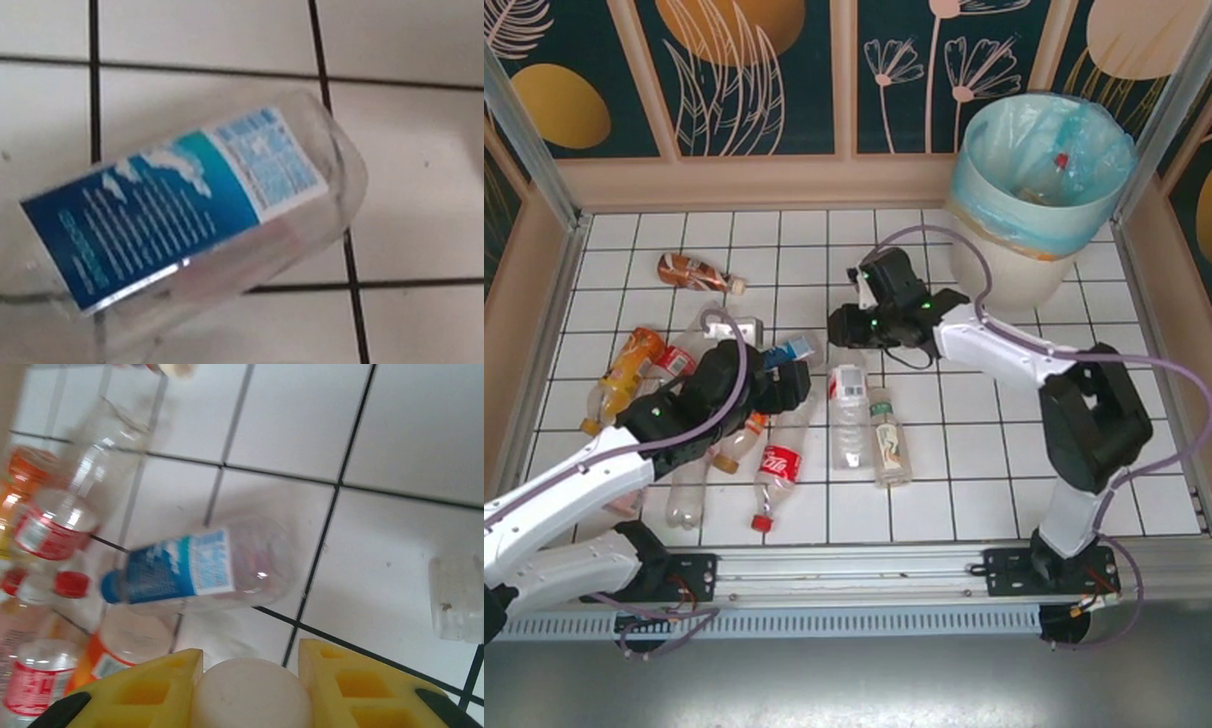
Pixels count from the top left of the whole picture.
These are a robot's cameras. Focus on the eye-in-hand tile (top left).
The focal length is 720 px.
- Which of these is closer to the viewer: the point at (x=419, y=291) or the point at (x=218, y=215)? Return JSON.
- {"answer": "point at (x=218, y=215)"}
- Which of these is closer to the viewer: the point at (x=49, y=38) or the point at (x=73, y=185)? Return JSON.
- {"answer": "point at (x=73, y=185)"}
- Which of these is closer to the viewer: the point at (x=265, y=331) or the point at (x=428, y=185)? Return JSON.
- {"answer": "point at (x=265, y=331)"}
- What's the camera's distance to the point at (x=315, y=319)? (Unit: cm) Return JSON.
- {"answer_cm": 28.2}
- Distance between the point at (x=419, y=291) and the point at (x=428, y=185) please
(Unit: cm) Return JSON.
- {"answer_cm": 5.2}
